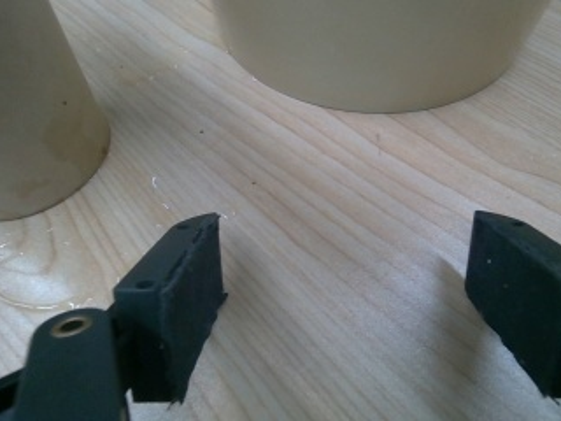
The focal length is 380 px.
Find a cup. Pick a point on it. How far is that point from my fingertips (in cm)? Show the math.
Where the fingertips would meet: pixel (341, 232), depth ≈ 11.2 cm
Cup: pixel (372, 57), depth ≈ 11.6 cm
Forward = object depth - fingertip depth = 11.6 - 11.2 = 0.4 cm
Right of the fingertips ≈ 1.0 cm
Down from the fingertips ≈ -5.3 cm
Total distance = √(forward² + right² + down²) = √(0.4² + 1.0² + (-5.3)²) = 5.4 cm
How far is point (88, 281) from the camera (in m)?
0.107
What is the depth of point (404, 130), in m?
0.134
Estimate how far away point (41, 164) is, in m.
0.107
